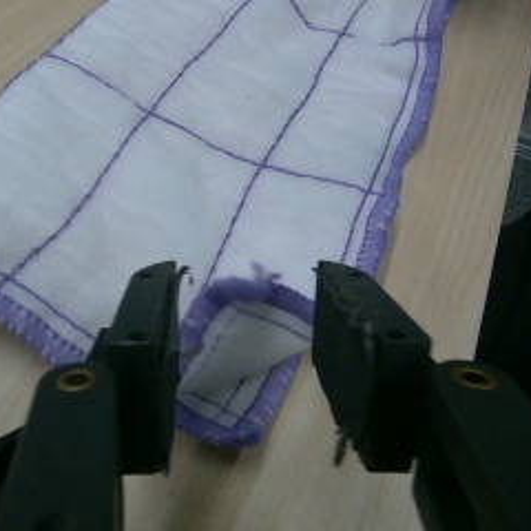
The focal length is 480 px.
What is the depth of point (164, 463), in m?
0.075
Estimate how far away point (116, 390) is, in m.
0.066
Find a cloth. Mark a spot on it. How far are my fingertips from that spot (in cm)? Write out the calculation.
Where the fingertips would meet: at (251, 297), depth ≈ 11.4 cm
Cloth: at (184, 167), depth ≈ 17.0 cm
Ahead = object depth − fingertip depth = 17.0 − 11.4 = 5.6 cm
Right of the fingertips ≈ -1.9 cm
Down from the fingertips ≈ -4.2 cm
Total distance = √(ahead² + right² + down²) = √(5.6² + (-1.9)² + (-4.2)²) = 7.3 cm
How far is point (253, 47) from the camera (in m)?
0.214
